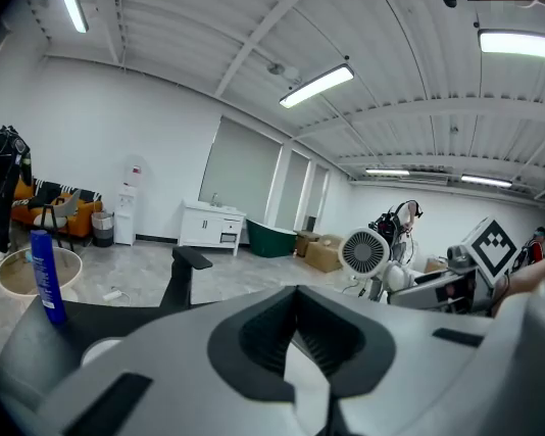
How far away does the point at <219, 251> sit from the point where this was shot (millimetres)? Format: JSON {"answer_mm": 2692}
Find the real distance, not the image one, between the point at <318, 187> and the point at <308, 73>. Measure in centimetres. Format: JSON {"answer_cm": 311.5}
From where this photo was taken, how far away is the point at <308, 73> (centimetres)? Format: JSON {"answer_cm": 147.0}
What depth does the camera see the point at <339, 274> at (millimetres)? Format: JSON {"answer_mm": 2675}
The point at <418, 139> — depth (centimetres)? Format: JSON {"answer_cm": 183.7}
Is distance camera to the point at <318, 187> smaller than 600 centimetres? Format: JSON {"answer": true}
